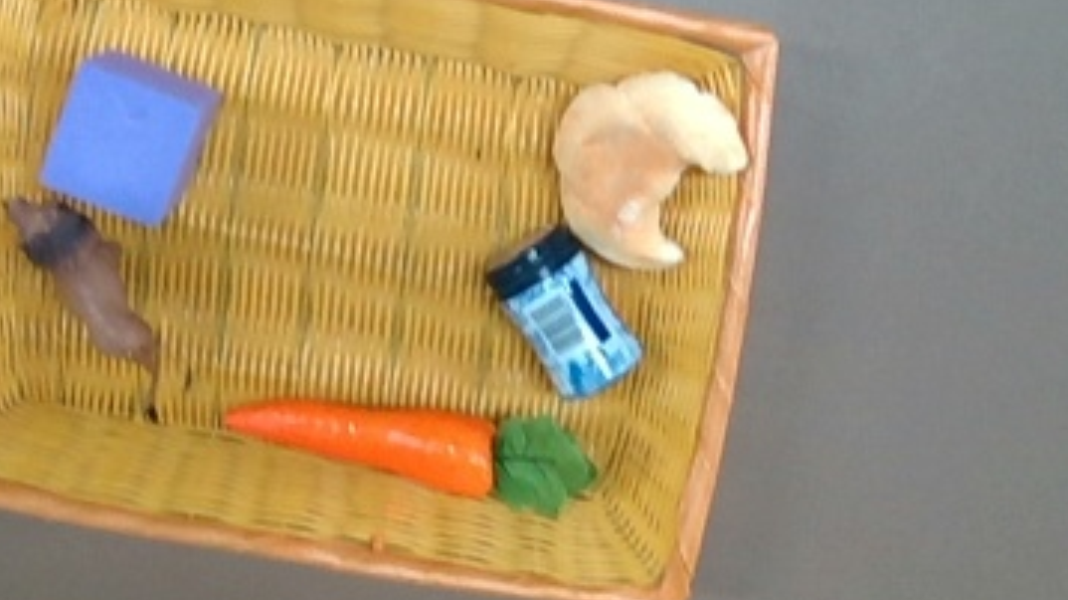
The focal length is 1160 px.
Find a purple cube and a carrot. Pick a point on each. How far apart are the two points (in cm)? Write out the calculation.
Purple cube: pixel (129, 129), depth ≈ 52.0 cm
Carrot: pixel (443, 449), depth ≈ 56.7 cm
Offset across the image ≈ 20.7 cm
Depth offset = 56.7 − 52.0 = 4.7 cm
Straight-line distance = √(offset across the image² + depth offset²) = √(20.7² + 4.7²) = 21.2 cm
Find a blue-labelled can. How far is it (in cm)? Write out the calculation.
Pixel: (547, 291)
Edge pixels: (523, 245), (608, 386)
Size in the image = √((608 − 523)² + (386 − 245)²) = 165 px
True size ≈ 7.8 cm
Distance from the camera = focal length × true size / size in the image = 1160 × 7.8 / 165 = 54.8 cm
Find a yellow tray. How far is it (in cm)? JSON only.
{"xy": [374, 159], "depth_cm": 58.3}
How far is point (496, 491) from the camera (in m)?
0.574
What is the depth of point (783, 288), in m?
0.586
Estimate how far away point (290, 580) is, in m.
0.610
